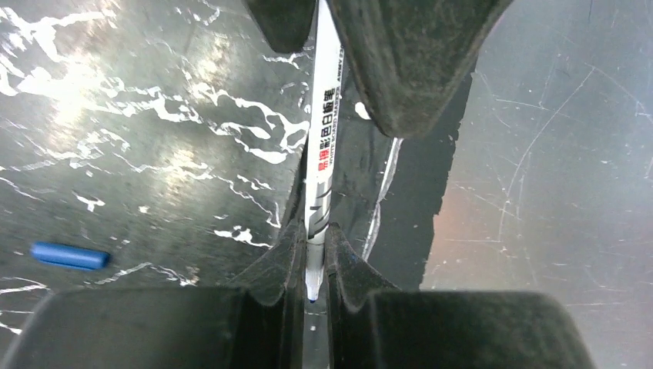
tool tip to the blue marker cap located at 55,254 along axis: 1in.
the blue marker cap located at 55,254 left or right of hand: Left.
